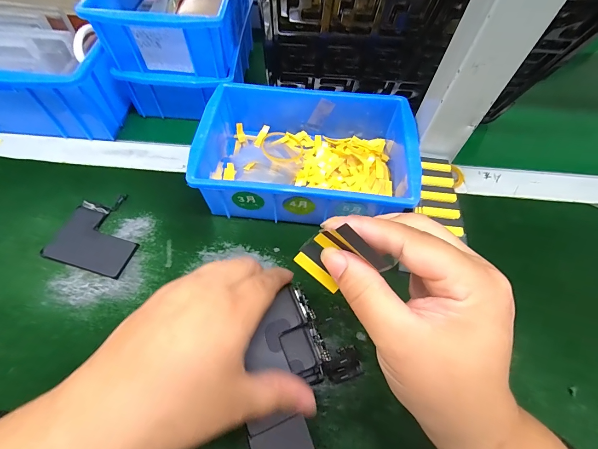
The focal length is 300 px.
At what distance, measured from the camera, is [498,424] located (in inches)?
5.07

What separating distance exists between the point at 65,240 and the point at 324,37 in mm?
305

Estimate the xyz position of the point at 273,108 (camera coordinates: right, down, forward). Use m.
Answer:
(-0.029, -0.131, 0.340)

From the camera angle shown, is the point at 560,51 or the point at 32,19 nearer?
the point at 560,51

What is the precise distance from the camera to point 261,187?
0.815ft

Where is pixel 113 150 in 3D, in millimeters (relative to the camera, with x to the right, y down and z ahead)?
(-212, -85, 344)

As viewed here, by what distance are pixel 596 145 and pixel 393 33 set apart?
1661 mm

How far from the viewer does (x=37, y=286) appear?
262 millimetres

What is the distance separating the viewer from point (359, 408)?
8.76 inches

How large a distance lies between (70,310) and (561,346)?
415mm

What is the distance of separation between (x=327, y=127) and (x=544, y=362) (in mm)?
298

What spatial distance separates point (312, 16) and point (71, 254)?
30.3 cm

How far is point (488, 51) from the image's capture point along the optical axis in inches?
8.11

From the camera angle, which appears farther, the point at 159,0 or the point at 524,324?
the point at 159,0

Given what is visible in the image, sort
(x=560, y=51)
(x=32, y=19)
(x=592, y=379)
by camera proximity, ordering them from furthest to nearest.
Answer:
(x=32, y=19) → (x=560, y=51) → (x=592, y=379)

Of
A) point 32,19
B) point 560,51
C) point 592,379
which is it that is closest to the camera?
point 592,379

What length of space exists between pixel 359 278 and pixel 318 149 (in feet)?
0.737

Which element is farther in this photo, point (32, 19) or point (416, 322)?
point (32, 19)

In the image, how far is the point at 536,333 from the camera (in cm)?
26.0

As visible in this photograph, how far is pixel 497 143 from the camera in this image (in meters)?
1.691

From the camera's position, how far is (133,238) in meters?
0.288

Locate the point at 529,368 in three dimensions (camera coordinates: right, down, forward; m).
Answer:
(0.186, 0.117, 0.243)

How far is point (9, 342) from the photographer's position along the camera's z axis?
23.6 centimetres
